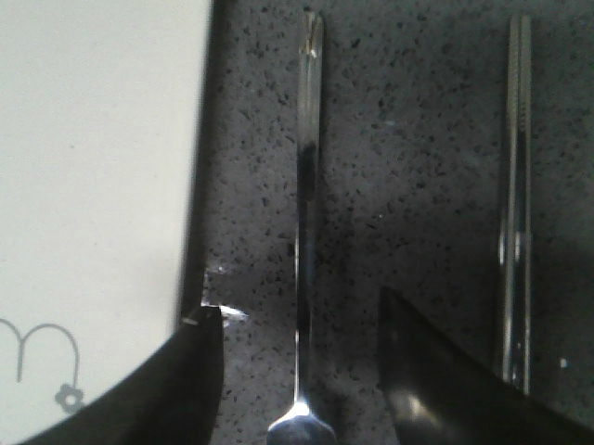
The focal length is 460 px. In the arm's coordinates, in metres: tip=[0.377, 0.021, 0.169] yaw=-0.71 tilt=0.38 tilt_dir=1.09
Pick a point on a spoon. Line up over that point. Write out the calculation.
Spoon: at (300, 426)
Spot straight below the gripper: (317, 300)
Error right in the image: about -0.007 m
Error up in the image: about -0.047 m
Image right, in the arm's axes = (cos(yaw), sin(yaw)) = (cos(-0.71), sin(-0.71)) = (0.758, -0.652)
Image up, in the arm's axes = (-sin(yaw), cos(yaw)) = (0.652, 0.758)
Move = error right * image right + error up * image up = -0.007 * (0.758, -0.652) + (-0.047) * (0.652, 0.758) = (-0.036, -0.031) m
New position = tip + move = (0.377, 0.021) + (-0.036, -0.031) = (0.341, -0.010) m
Length of the move = sqrt((-0.036)^2 + (-0.031)^2) = 0.048 m
Lined up to begin with (within 0.02 m)? 0.048 >= 0.02, so no
